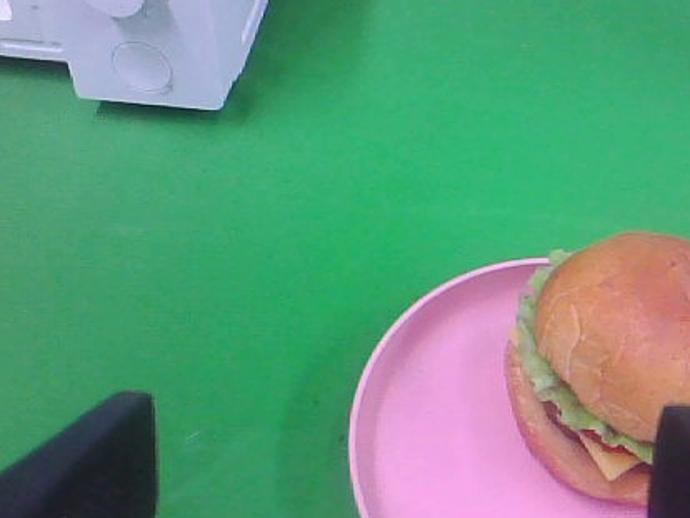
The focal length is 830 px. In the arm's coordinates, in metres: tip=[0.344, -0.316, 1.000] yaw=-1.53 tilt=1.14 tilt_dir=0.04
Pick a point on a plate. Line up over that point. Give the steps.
Plate: pixel (430, 485)
Spot straight below the gripper: below the picture
Gap right in the picture ≈ 0.013 m
Gap up in the picture ≈ 0.120 m
Picture right, in the arm's axes = (cos(yaw), sin(yaw)) = (cos(-1.53), sin(-1.53)) = (0.041, -0.999)
Picture up, in the arm's axes = (-sin(yaw), cos(yaw)) = (0.999, 0.041)
Move = gap right × picture right + gap up × picture up = 0.013 × (0.041, -0.999) + 0.120 × (0.999, 0.041) = (0.120, -0.008) m
Target = tip + move = (0.344, -0.316) + (0.120, -0.008) = (0.464, -0.324) m
Distance to move = √(0.120² + (-0.008)²) = 0.120 m
Lined up to begin with (within 0.02 m)? 0.120 ≥ 0.02, so no
